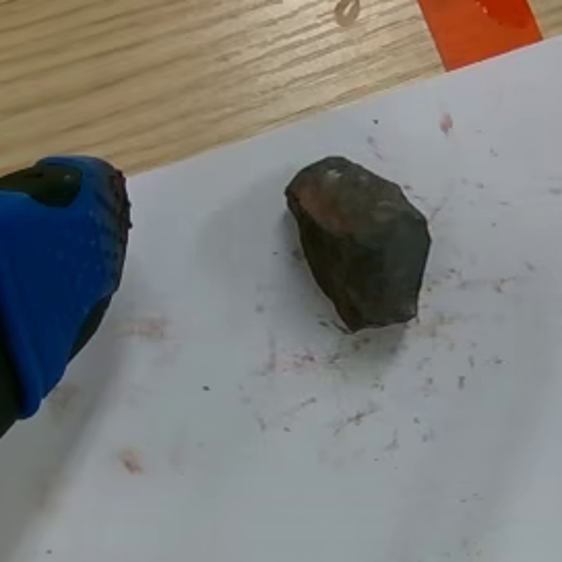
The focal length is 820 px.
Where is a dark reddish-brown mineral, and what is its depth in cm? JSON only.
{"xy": [366, 240], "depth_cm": 11.8}
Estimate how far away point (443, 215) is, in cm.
14.3
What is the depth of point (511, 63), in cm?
15.1
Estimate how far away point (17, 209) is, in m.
0.086
